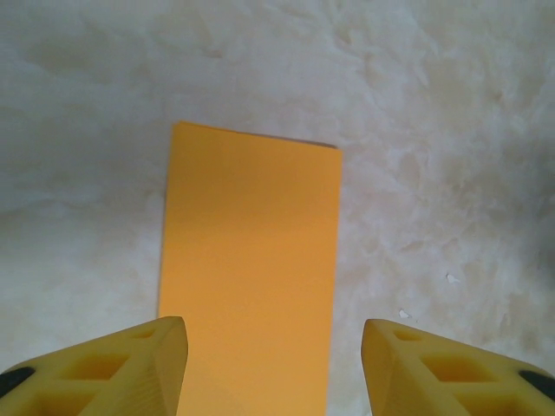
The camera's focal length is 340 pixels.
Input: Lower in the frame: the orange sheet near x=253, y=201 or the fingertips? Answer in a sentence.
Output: In the frame, the fingertips appear lower than the orange sheet near x=253, y=201.
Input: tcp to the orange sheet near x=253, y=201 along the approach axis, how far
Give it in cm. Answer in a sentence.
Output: Counting only the direction the gripper points, the orange sheet near x=253, y=201 is ahead of the jaw tips by 9.9cm.
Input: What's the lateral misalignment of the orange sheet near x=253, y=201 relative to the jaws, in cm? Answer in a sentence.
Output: Compared with the fingertips, the orange sheet near x=253, y=201 sits off to the side by 1.1cm left.
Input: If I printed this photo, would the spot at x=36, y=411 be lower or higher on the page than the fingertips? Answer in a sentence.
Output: The spot at x=36, y=411 is lower in the photo.
